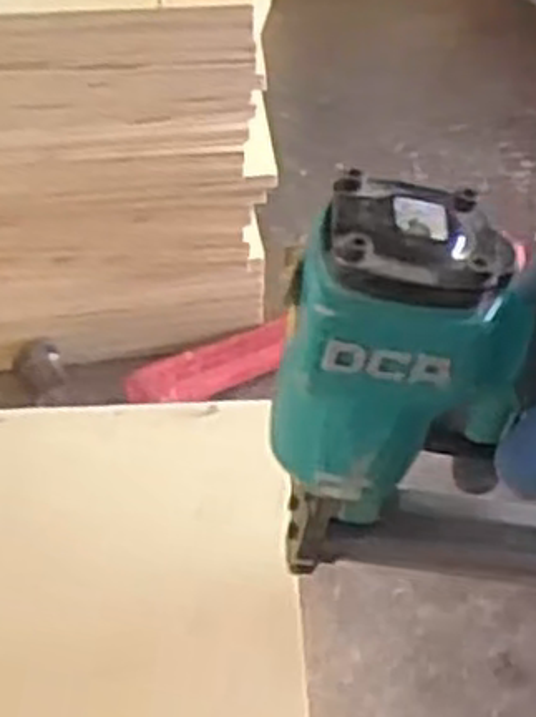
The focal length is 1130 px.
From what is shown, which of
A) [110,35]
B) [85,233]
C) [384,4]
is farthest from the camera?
[384,4]

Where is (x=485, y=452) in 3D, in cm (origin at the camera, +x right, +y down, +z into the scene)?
(7.5, 3.2, 38.6)

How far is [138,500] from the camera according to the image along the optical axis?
480 mm

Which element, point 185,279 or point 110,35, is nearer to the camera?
point 110,35

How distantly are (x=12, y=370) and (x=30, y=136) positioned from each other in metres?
0.174

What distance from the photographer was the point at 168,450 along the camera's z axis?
19.47 inches

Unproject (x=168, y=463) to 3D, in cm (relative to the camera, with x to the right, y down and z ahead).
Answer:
(-4.3, 4.6, 49.0)

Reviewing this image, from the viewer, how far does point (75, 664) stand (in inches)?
17.13

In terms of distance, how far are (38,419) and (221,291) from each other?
0.189 m

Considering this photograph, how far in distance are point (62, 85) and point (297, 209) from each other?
28.2cm

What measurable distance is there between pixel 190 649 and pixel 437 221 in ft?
0.658

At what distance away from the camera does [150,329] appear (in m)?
0.693

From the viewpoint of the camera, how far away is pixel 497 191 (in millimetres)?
821

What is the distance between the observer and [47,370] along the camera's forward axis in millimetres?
665

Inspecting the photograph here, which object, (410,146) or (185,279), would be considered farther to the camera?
(410,146)

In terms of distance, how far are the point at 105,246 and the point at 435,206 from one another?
0.324 meters

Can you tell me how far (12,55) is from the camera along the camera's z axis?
545 mm

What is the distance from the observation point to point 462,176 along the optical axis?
33.29 inches

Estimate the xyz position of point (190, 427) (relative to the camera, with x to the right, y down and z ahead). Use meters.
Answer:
(-0.035, 0.031, 0.505)

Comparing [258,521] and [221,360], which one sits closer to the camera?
[258,521]

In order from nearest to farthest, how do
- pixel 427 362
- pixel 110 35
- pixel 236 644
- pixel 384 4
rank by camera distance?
pixel 427 362, pixel 236 644, pixel 110 35, pixel 384 4

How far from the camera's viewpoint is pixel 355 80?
93.0 centimetres

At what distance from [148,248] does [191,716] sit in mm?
295
